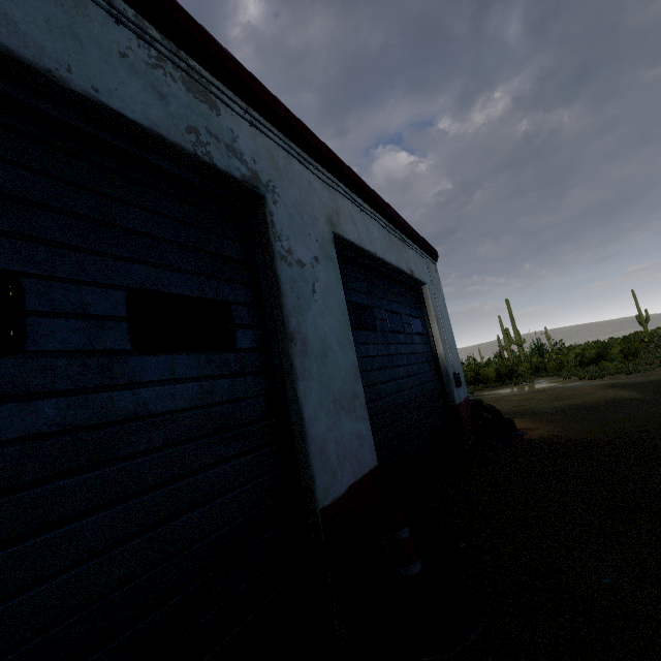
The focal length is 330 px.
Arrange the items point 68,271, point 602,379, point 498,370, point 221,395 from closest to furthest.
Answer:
point 68,271 < point 221,395 < point 602,379 < point 498,370

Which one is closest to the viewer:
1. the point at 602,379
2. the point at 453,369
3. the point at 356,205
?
the point at 356,205

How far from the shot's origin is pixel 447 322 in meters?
7.34

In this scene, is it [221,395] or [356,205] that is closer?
[221,395]

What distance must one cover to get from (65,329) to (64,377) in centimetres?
21

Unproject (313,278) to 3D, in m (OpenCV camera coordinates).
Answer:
(-0.15, -0.46, 2.94)

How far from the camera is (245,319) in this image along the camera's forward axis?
2.34m

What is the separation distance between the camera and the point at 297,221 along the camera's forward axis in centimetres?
295

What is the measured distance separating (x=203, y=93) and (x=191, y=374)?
194 centimetres

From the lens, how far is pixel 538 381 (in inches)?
873

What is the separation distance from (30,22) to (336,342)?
2.53 m

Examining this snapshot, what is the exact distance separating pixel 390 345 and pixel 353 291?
106cm

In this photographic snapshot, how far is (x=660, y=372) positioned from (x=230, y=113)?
19525 millimetres

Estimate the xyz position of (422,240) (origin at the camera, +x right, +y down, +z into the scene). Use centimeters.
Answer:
(191, -186, 682)

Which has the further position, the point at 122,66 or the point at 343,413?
the point at 343,413

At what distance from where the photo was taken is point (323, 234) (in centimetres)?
331

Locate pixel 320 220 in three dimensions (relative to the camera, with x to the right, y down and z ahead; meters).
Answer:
(-0.10, -1.11, 3.33)

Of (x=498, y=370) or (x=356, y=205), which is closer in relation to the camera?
(x=356, y=205)

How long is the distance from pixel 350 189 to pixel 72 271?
3410 millimetres

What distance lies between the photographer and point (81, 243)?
61.4 inches

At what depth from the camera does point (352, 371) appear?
3133mm

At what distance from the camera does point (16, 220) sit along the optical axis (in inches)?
53.9

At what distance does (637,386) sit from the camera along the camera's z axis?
1115 cm
